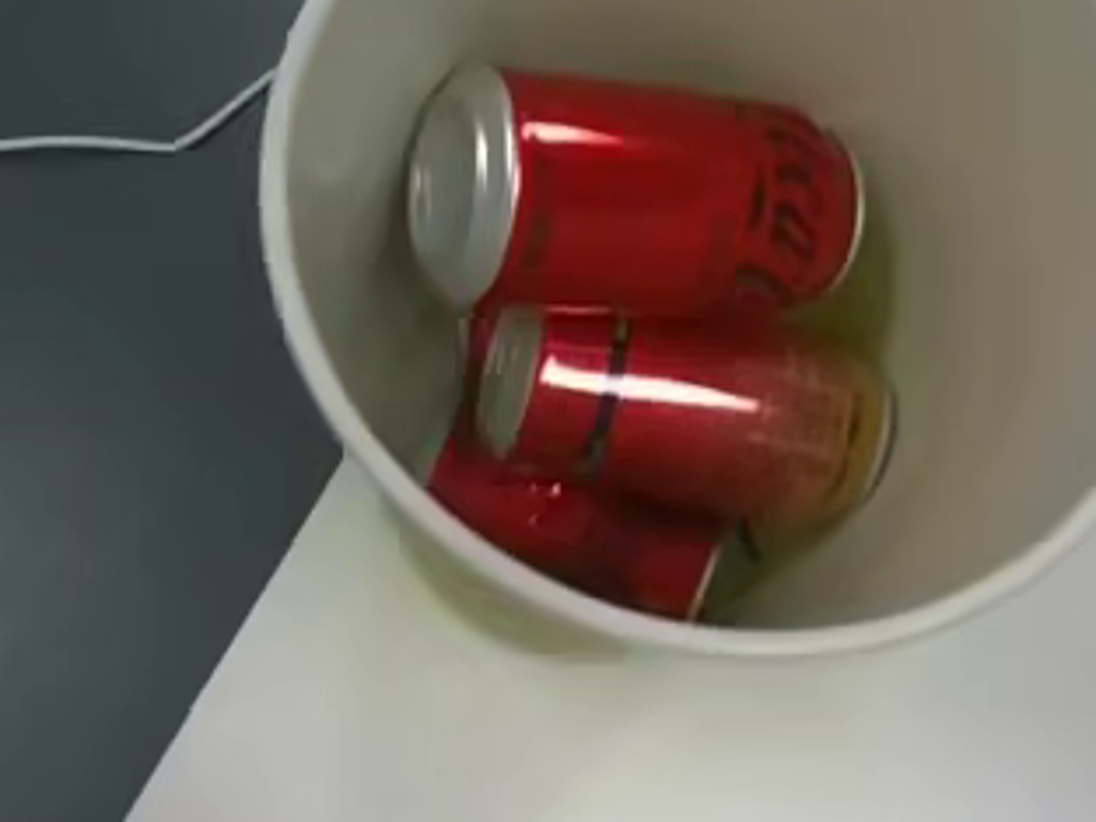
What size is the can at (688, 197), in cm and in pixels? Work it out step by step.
Physical size ≈ 13.2 cm
Edges: (407, 183), (862, 206)
Apparent size = √((862 − 407)² + (206 − 183)²) = 456 px
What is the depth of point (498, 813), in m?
0.488
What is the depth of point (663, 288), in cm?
38.7
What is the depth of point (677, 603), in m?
0.451
